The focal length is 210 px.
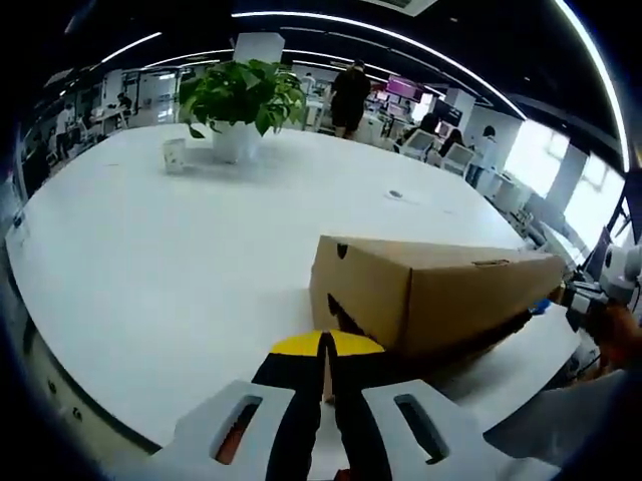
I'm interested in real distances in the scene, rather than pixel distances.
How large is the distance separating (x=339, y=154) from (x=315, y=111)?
8.746 ft

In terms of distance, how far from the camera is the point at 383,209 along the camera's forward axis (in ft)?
1.628

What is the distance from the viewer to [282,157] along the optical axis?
625mm

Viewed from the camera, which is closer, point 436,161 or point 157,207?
point 157,207

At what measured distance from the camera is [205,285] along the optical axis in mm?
237

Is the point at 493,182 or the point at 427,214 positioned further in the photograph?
the point at 493,182

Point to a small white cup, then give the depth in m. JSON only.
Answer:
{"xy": [174, 154], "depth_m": 0.401}

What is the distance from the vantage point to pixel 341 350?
88mm

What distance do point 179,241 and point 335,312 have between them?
0.915 ft

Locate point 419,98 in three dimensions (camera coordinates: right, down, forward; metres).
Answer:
(1.523, -2.352, 2.750)

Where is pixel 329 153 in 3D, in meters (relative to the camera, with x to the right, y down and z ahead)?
(0.002, -0.319, 0.751)

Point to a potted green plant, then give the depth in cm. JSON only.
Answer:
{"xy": [241, 100], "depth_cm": 37.3}

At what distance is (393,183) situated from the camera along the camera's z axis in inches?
25.80

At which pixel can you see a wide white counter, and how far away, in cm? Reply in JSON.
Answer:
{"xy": [181, 261], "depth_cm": 25.3}

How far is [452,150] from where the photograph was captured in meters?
2.602

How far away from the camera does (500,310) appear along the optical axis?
0.353 feet

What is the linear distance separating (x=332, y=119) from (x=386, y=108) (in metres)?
1.126

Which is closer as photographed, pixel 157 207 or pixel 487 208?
pixel 157 207

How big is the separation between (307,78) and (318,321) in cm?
613.1

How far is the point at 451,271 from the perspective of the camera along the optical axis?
88mm
